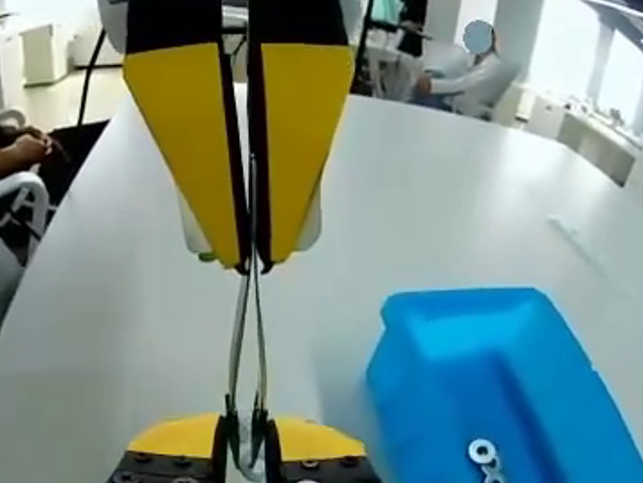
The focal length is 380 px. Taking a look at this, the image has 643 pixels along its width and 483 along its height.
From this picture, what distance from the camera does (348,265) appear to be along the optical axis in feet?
0.932

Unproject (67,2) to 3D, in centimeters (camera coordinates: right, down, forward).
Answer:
(-266.2, -273.4, 292.6)

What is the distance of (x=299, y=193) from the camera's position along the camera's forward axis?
0.076 meters

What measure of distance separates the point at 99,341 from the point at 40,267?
8.5 centimetres

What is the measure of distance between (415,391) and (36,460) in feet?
0.566

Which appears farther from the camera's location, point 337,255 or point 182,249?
point 337,255

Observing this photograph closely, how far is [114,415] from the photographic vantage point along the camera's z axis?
148 mm

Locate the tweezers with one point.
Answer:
(245, 345)

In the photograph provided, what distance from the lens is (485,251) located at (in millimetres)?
348

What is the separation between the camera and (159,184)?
1.067ft

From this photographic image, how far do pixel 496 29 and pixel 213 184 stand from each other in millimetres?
4442

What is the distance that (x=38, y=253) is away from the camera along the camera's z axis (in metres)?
0.219

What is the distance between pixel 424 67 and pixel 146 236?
2.247 meters

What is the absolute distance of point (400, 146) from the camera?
0.541 meters

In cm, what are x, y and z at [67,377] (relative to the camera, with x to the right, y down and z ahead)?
(-12.7, 7.1, 15.4)

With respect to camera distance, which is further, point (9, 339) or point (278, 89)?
point (9, 339)

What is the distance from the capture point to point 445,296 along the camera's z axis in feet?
0.628

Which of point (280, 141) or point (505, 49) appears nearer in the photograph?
point (280, 141)
